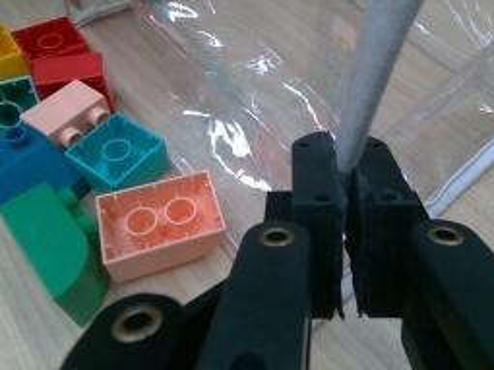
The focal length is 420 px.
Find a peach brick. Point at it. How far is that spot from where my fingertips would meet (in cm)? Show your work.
Where the fingertips would meet: pixel (334, 170), depth ≈ 11.2 cm
Peach brick: pixel (161, 219), depth ≈ 18.0 cm
Ahead = object depth − fingertip depth = 18.0 − 11.2 = 6.8 cm
Right of the fingertips ≈ -6.8 cm
Down from the fingertips ≈ 2.6 cm
Total distance = √(ahead² + right² + down²) = √(6.8² + (-6.8)² + 2.6²) = 10.0 cm
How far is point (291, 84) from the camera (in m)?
0.264
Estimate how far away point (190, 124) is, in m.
0.235
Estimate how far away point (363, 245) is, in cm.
8.1
